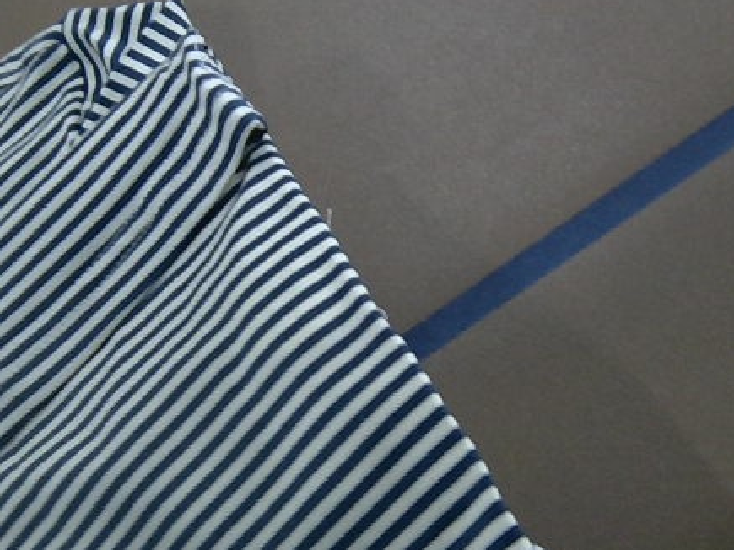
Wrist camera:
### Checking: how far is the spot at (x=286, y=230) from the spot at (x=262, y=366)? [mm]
I'd say 39 mm.

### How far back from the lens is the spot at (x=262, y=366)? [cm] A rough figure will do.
That's 21 cm.

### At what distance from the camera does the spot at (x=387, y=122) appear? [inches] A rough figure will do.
I'd say 10 in.

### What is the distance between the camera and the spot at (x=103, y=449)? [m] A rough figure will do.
Roughly 0.23 m.

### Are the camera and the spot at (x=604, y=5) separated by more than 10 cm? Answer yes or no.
Yes.

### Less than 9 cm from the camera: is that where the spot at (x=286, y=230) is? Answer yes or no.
No.

